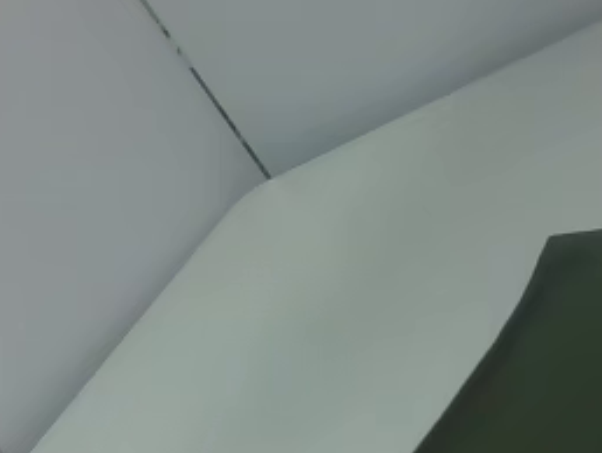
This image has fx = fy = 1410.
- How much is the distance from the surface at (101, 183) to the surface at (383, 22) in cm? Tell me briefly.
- They're about 26.0 cm apart.
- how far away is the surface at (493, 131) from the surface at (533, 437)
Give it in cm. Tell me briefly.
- Just about 41.6 cm.
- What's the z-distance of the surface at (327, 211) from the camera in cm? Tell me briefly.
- The camera is 106.0 cm from the surface at (327, 211).
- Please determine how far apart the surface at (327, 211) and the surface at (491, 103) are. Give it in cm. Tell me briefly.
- 14.1 cm or so.
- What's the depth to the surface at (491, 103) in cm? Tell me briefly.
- 102.2 cm from the camera.
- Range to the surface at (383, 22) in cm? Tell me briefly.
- 110.5 cm.
